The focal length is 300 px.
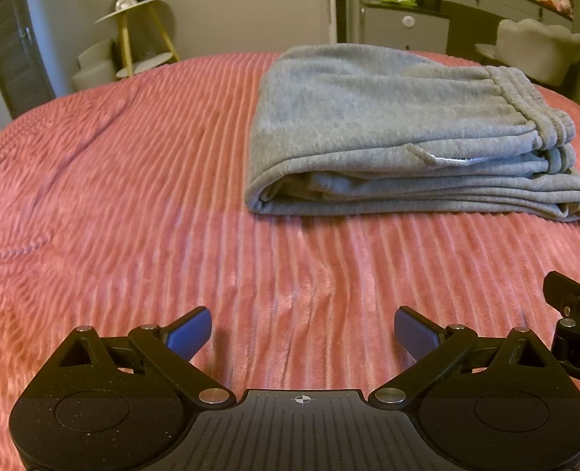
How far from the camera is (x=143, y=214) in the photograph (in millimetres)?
293

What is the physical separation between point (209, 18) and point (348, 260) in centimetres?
191.4

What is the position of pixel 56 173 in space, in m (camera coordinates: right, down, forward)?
(-0.361, -0.097, 0.357)

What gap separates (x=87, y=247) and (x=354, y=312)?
26.8cm

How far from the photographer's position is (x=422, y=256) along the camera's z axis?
244 millimetres

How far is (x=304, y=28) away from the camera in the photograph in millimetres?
1482

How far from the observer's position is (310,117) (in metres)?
0.282

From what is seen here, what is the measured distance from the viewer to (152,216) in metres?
0.291

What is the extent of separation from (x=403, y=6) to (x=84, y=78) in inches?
70.76

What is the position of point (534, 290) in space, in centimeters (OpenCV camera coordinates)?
(22.0, 4.9, 20.4)

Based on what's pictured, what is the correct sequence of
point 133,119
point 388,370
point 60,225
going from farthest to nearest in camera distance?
point 133,119 > point 60,225 > point 388,370

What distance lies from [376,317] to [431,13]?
5.015 ft

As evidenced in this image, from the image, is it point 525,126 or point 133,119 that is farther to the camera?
point 133,119

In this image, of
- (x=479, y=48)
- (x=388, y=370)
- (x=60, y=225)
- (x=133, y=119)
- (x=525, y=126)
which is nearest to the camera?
(x=388, y=370)

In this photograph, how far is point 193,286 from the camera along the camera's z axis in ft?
0.784

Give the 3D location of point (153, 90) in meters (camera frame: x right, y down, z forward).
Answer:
(-0.266, -0.282, 0.498)

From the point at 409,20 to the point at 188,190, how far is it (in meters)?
1.403

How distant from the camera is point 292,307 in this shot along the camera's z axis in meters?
0.223

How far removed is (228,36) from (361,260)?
1.868 metres

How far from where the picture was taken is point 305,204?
276 mm

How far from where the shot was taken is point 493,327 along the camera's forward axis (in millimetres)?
194

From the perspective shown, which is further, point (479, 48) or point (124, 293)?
point (479, 48)

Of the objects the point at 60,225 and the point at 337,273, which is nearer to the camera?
the point at 337,273
